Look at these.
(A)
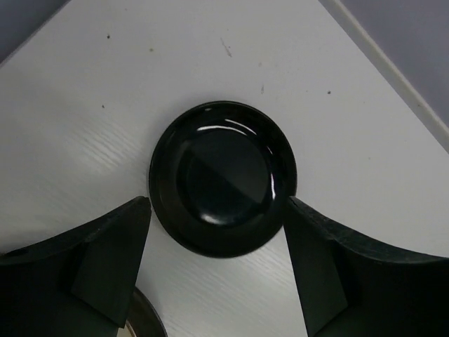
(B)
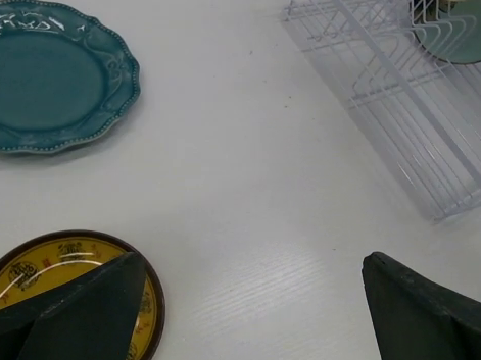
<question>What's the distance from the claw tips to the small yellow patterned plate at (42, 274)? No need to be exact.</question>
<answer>roughly 0.27 meters</answer>
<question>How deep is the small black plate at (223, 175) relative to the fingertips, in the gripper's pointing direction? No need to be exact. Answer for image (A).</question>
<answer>roughly 0.08 meters</answer>
